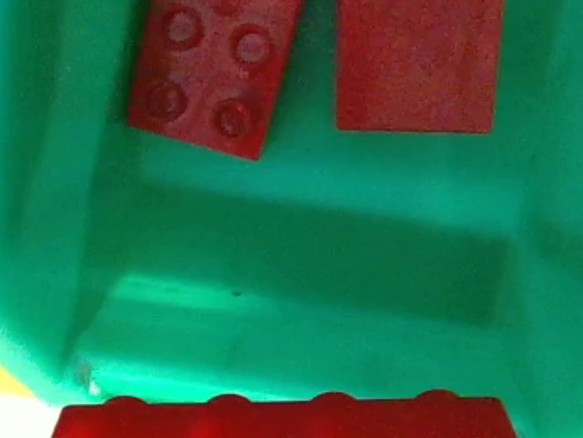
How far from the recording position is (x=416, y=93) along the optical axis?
0.441 ft

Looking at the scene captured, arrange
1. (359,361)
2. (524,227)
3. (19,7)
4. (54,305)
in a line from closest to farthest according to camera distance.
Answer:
(19,7), (54,305), (359,361), (524,227)

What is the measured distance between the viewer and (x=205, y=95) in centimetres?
14.8

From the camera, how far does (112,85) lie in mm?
139

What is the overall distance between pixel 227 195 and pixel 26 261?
0.225 feet

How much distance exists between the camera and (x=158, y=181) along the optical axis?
0.559 feet

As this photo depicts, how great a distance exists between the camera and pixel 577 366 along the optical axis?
0.422ft

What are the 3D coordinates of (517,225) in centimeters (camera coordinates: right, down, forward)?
(5.7, 0.2, 17.0)

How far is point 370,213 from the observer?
172mm

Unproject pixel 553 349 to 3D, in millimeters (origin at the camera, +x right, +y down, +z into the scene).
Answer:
(56, 28, 141)

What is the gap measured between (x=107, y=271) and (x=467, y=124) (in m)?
0.087

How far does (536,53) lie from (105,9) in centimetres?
10.0

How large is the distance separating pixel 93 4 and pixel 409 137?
0.268 ft

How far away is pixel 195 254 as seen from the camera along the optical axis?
17.5cm

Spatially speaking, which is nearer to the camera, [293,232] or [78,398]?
[78,398]

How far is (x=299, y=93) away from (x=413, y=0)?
0.043m

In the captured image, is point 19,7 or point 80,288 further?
point 80,288

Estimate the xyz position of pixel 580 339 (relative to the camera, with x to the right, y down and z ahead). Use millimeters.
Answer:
(57, 24, 129)

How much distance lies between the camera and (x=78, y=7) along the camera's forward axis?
0.117 metres

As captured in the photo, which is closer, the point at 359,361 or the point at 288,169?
the point at 359,361

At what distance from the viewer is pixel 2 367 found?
12.6cm

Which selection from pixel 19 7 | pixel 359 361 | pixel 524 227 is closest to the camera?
pixel 19 7

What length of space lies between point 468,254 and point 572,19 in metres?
0.061
